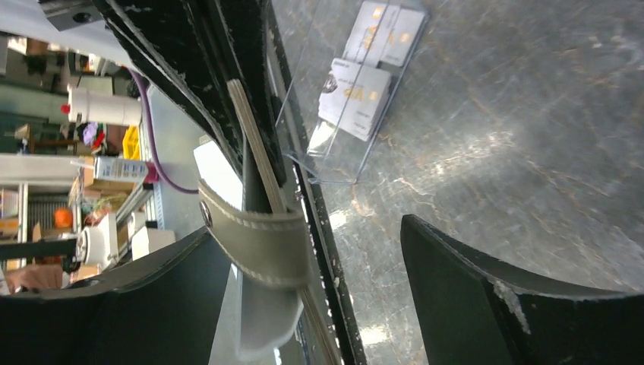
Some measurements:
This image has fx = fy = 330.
* **closer to camera (the spot at pixel (39, 177) vs the spot at pixel (226, 229)):** the spot at pixel (226, 229)
* **closer to camera (the spot at pixel (83, 235) vs the spot at pixel (408, 20)):** the spot at pixel (408, 20)
* **closer to camera (the spot at pixel (244, 291) vs the spot at pixel (21, 129)):** the spot at pixel (244, 291)
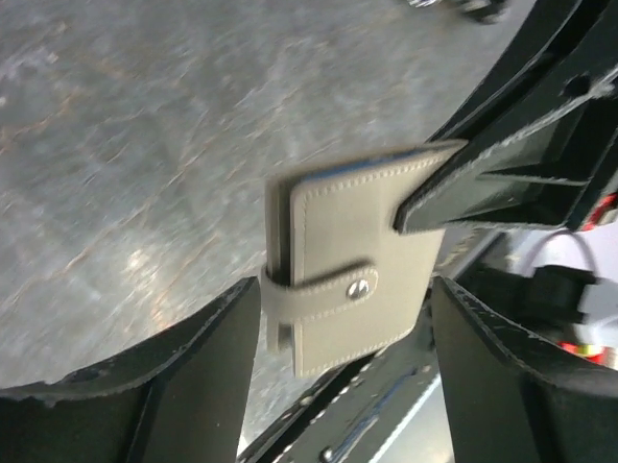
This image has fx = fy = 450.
* **closer to camera (the spot at pixel (423, 373) vs the spot at pixel (333, 115)):** the spot at pixel (333, 115)
* **closer to camera (the spot at pixel (220, 269) vs the spot at pixel (516, 103)):** the spot at pixel (516, 103)
* **closer to camera (the spot at pixel (277, 342) vs the spot at pixel (212, 306)):** the spot at pixel (212, 306)
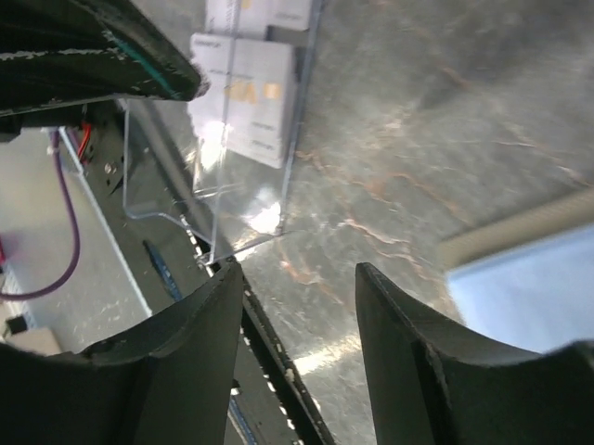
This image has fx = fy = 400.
* **closer to camera (the spot at pixel (190, 394) vs the spot at pixel (277, 101)):** the spot at pixel (190, 394)
* **closer to camera (the spot at pixel (411, 149) vs the spot at pixel (68, 311)):** the spot at pixel (411, 149)
* **closer to camera (the spot at pixel (348, 236) vs the spot at pixel (503, 40)):** the spot at pixel (503, 40)
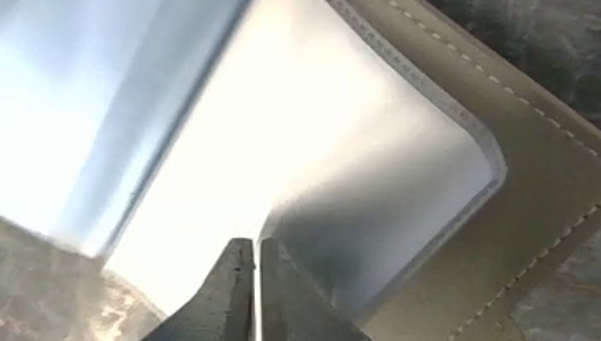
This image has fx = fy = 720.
* **closer to camera (the spot at pixel (130, 325) vs the spot at pixel (149, 34)):** the spot at pixel (149, 34)
